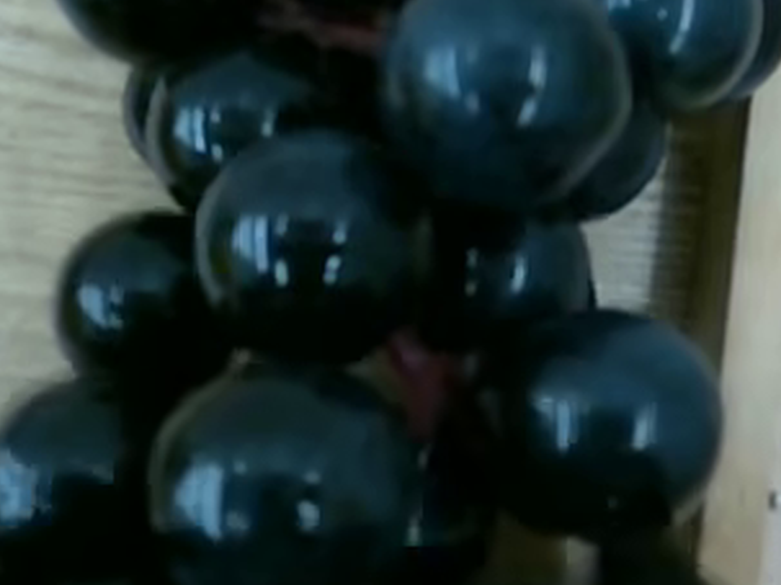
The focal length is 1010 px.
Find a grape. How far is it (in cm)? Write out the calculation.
Pixel: (393, 253)
Edges: (194, 242), (421, 242)
Size in pixels = 421 - 194 = 227 px
True size ≈ 2.0 cm
Distance from the camera = focal length × true size / size in pixels = 1010 × 2.0 / 227 = 8.9 cm
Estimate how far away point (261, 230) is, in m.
0.083
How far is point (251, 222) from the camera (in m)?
0.084
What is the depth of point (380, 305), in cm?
8.5
